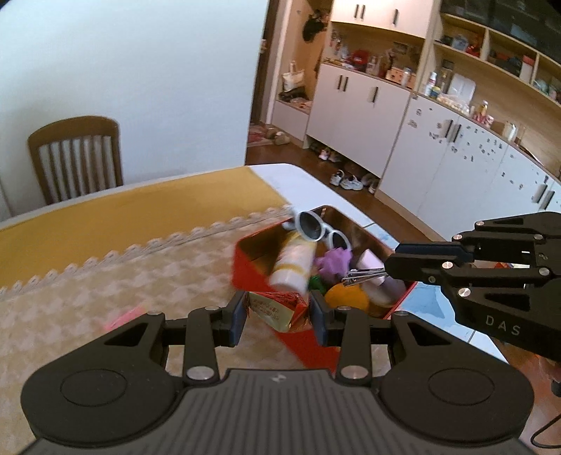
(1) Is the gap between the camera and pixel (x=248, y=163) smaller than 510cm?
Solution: Yep.
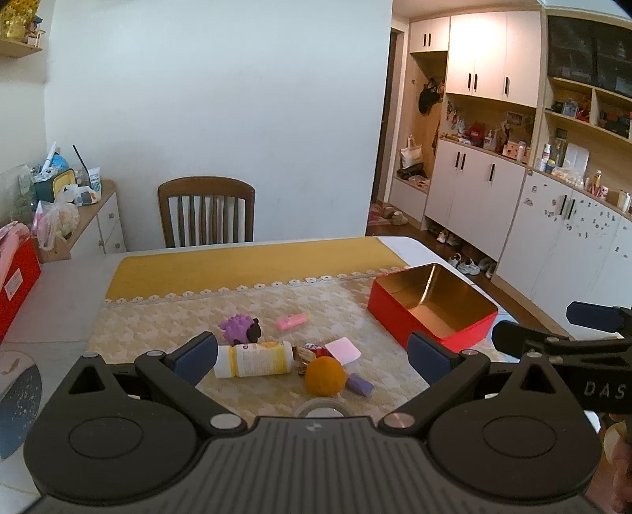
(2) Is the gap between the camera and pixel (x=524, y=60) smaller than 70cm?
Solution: Nope.
